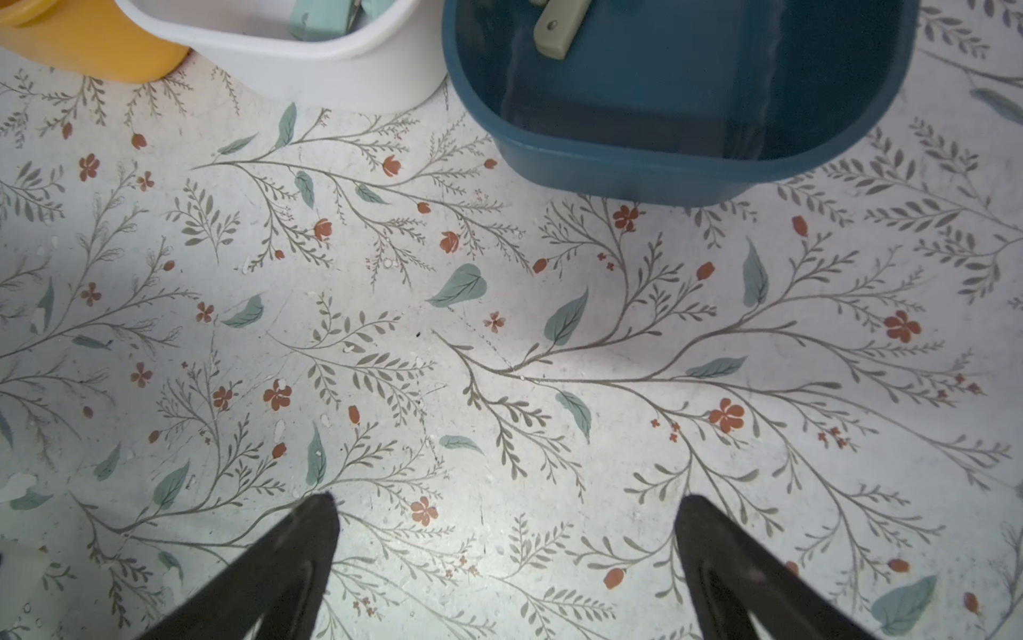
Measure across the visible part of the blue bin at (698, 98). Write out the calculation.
Real size ≈ 14.6 cm
Edge pixels: (463, 102), (890, 102)
Size in the image = 890 − 463 = 427 px
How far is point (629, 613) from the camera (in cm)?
18.0
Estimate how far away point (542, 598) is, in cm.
18.5
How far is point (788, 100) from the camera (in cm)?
17.1
